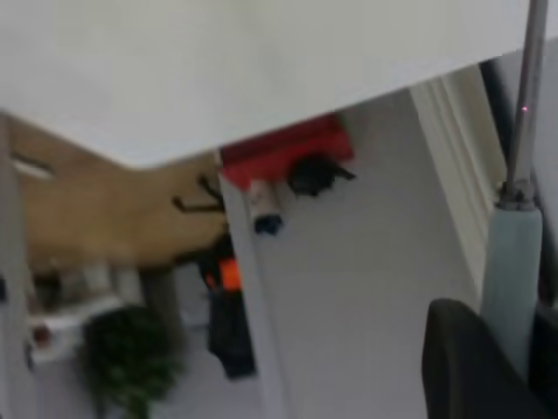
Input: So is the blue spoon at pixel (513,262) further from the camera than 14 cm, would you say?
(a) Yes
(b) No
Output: (b) No
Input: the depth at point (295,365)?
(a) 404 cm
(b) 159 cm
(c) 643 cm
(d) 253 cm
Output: (b) 159 cm
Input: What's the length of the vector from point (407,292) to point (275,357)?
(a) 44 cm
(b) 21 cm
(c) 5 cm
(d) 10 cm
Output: (a) 44 cm
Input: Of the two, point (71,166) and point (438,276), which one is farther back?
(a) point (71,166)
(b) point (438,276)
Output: (a) point (71,166)
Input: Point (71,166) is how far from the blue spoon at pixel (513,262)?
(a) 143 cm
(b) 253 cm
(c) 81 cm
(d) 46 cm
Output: (b) 253 cm
